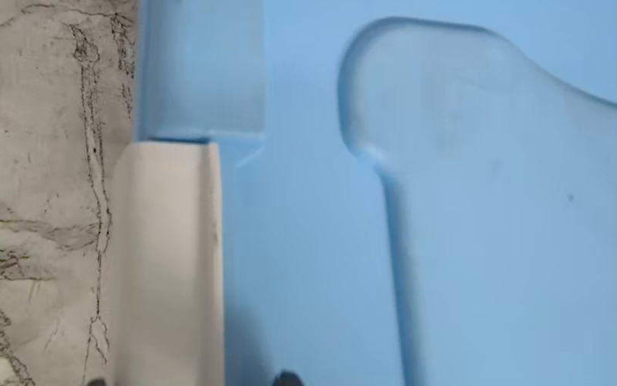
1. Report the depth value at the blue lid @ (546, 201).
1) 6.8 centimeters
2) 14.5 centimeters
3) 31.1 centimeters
2)
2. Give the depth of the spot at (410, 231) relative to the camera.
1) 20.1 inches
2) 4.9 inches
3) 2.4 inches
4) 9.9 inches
2)
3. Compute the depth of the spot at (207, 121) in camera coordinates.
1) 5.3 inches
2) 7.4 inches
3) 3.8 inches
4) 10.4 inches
3)
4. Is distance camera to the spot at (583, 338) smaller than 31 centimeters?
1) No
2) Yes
2)
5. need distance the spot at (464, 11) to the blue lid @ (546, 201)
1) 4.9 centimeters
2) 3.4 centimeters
1)
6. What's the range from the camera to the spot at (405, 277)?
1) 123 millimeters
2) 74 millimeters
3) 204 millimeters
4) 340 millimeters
1)
